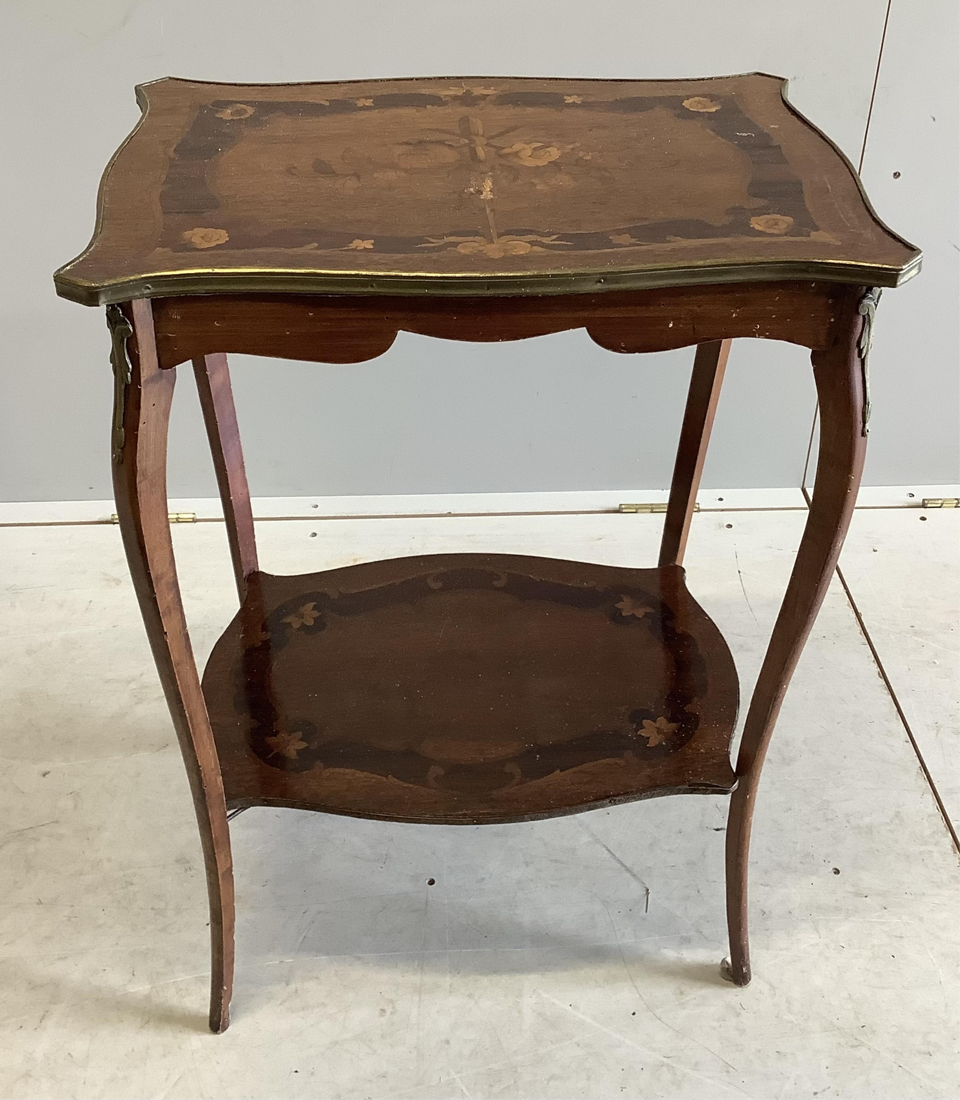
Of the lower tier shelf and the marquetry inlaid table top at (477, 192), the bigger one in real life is the marquetry inlaid table top.
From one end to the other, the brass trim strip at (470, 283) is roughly 1.9 feet.
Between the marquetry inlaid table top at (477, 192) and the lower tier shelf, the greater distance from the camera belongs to the lower tier shelf.
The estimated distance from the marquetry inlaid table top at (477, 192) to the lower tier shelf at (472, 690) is 1.6 feet.
